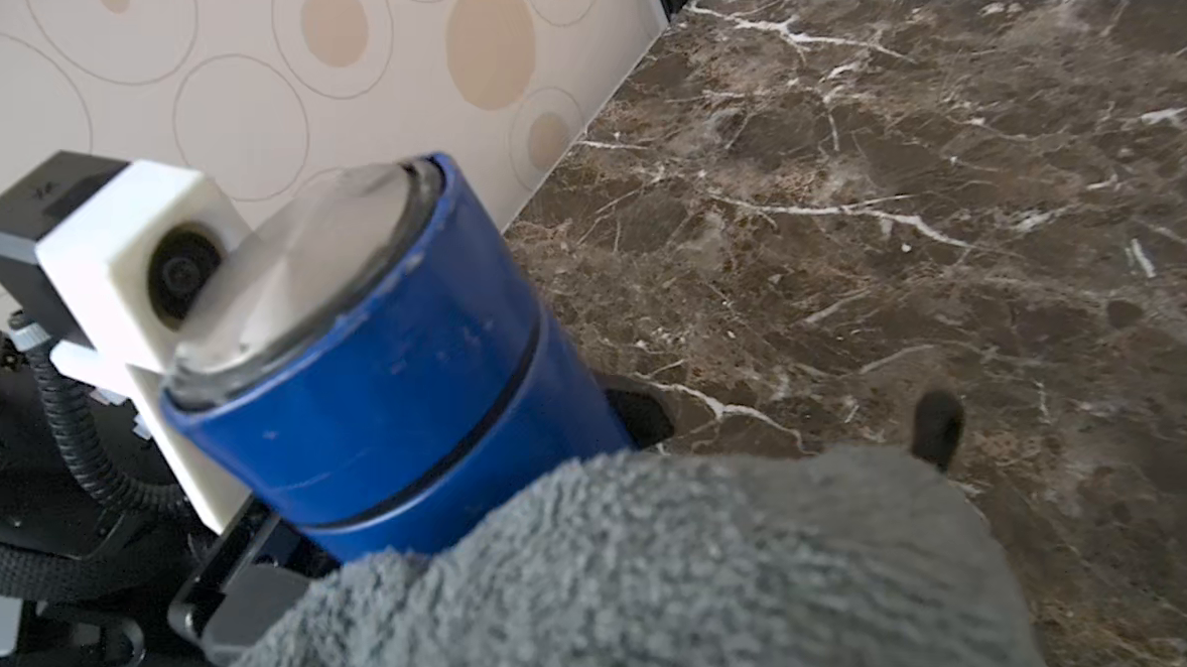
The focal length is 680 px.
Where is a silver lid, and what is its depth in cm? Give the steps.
Position in the image: (222, 358)
Edge pixels: (173, 397), (406, 164)
Size in the image = sqrt((406 - 173)**2 + (397 - 164)**2) = 330 px
Actual size ~ 5.3 cm
Distance = focal length * actual size / size in the image = 680 * 5.3 / 330 = 10.9 cm
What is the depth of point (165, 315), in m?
0.134
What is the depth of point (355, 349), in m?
0.099
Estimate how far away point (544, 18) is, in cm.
68.4
